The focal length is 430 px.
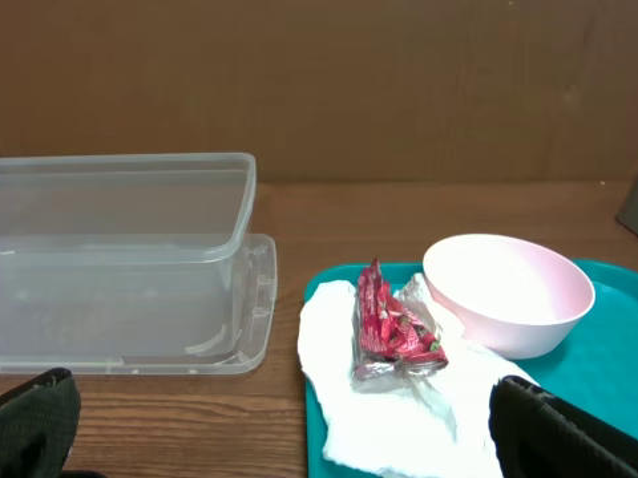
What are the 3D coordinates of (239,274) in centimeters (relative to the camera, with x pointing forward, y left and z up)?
(32.3, 6.0, -2.7)

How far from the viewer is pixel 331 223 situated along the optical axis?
515 millimetres

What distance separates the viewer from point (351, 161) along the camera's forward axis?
1.994 feet

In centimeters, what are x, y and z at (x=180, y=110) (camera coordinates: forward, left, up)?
(57.0, 18.8, 17.3)

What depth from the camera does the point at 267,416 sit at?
0.927ft

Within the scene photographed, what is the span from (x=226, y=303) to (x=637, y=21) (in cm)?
57.5

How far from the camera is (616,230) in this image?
0.506 metres

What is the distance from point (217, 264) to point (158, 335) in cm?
8.8

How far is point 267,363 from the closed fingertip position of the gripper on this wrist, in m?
0.238

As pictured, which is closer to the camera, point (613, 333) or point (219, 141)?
point (613, 333)

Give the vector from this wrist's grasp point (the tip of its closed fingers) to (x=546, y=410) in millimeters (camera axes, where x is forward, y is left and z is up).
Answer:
(-15, -49, 3)

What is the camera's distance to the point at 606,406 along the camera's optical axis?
292mm

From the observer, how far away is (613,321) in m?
0.367

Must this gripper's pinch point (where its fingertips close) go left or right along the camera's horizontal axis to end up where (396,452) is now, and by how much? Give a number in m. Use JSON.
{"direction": "right", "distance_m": 0.051}

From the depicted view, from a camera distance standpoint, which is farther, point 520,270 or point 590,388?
point 520,270

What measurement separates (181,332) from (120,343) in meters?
0.049

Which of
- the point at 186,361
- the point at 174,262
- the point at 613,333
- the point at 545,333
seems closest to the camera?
the point at 174,262

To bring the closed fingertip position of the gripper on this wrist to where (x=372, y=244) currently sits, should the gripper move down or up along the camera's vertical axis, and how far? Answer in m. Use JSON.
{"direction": "up", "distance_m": 0.028}

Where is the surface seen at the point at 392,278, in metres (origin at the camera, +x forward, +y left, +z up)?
(0.399, -0.066, -0.036)

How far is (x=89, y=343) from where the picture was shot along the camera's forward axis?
12.14 inches

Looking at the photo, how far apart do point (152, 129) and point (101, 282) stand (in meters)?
0.371

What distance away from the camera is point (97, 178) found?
0.412 m

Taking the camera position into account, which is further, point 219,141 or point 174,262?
point 219,141

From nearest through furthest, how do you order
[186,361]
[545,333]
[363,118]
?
[545,333], [186,361], [363,118]

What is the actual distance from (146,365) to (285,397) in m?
0.107

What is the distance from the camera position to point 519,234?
1.632 feet

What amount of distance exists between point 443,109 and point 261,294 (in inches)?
14.01
